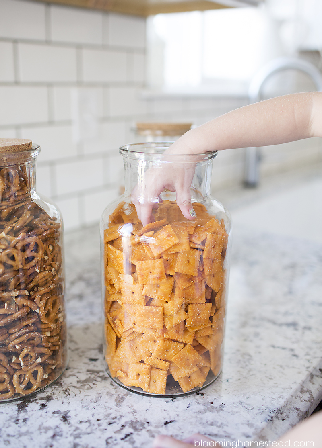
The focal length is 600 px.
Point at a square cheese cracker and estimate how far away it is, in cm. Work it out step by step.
Location: (162, 240)
Edge pixels: (151, 250), (173, 230)
Span in pixels = √((173 − 151)² + (250 − 230)²) = 30 px
True span ≈ 2.7 cm
Distance = focal length × true span / span in pixels = 600 × 2.7 / 30 = 54.0 cm
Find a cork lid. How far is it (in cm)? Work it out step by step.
Location: (163, 128)
Edge pixels: (136, 128), (190, 128)
Span in pixels = 190 − 136 = 54 px
True span ≈ 7.7 cm
Distance = focal length × true span / span in pixels = 600 × 7.7 / 54 = 85.6 cm
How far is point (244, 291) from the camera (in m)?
0.835
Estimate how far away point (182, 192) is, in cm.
56.8
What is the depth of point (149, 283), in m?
0.554
